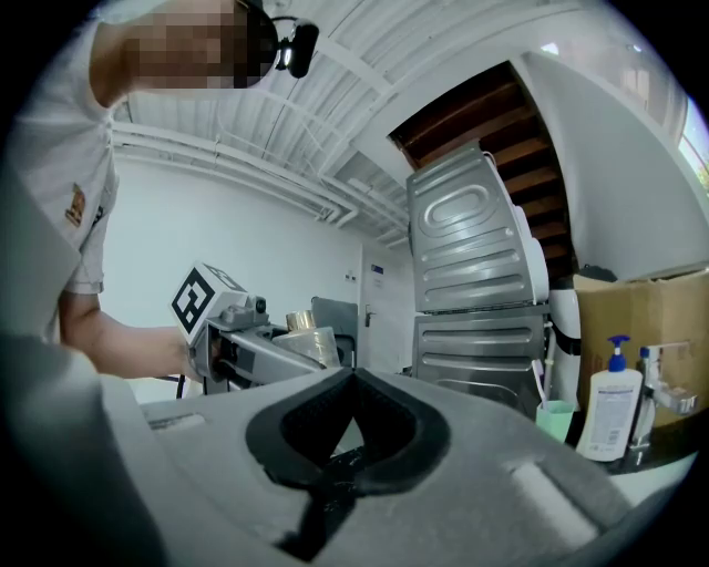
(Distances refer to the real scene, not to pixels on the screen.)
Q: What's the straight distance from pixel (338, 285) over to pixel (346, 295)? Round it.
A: 0.2 m
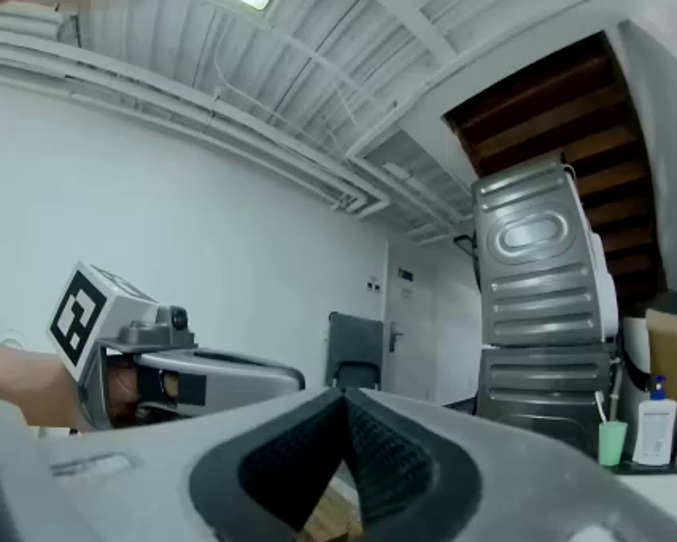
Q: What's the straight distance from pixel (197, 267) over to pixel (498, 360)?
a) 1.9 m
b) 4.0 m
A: a)
